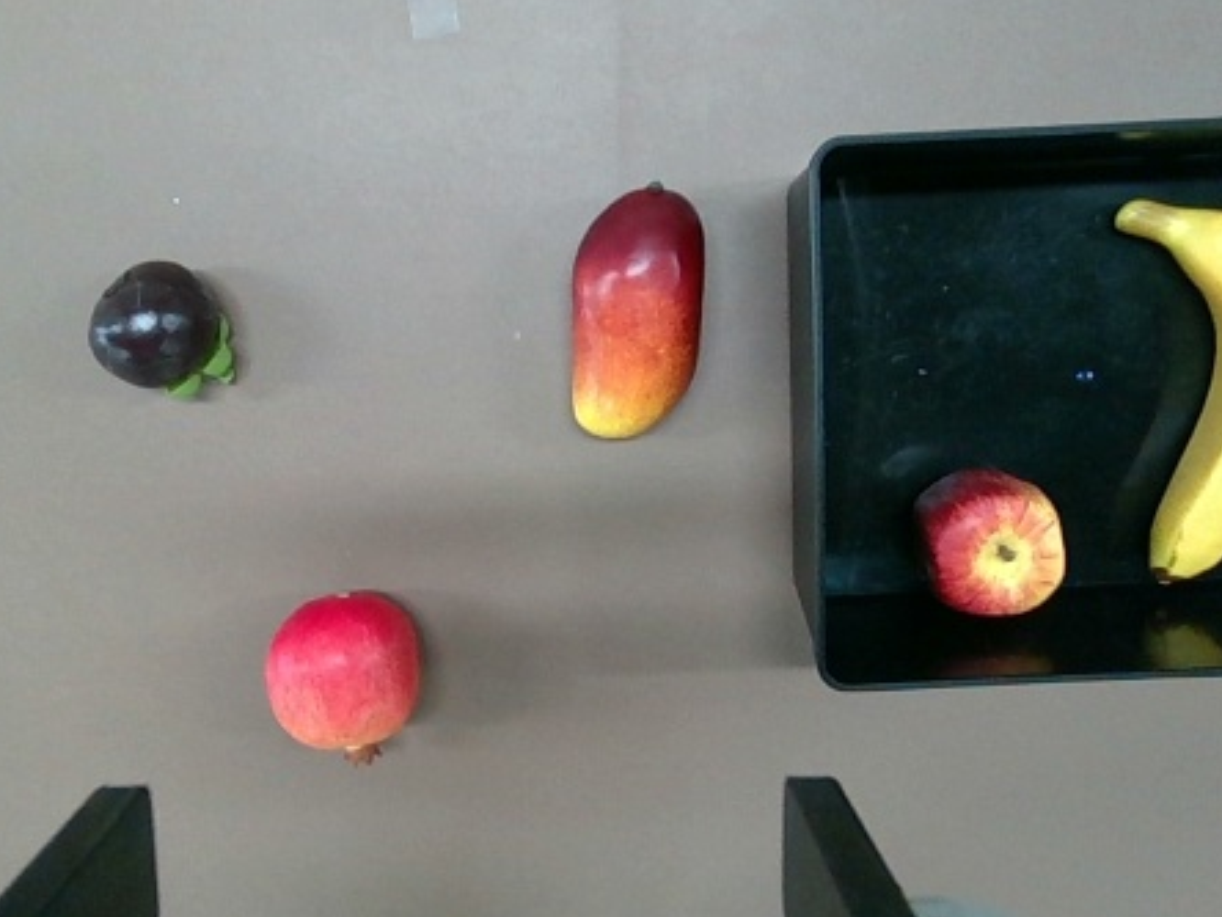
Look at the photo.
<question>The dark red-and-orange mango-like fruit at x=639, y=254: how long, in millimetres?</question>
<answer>about 116 millimetres</answer>
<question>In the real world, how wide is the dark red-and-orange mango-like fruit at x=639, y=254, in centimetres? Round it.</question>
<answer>about 6 centimetres</answer>
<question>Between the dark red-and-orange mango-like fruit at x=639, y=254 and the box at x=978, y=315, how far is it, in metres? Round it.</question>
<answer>about 0.19 metres</answer>
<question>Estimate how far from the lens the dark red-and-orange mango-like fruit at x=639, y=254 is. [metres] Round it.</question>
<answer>about 0.49 metres</answer>
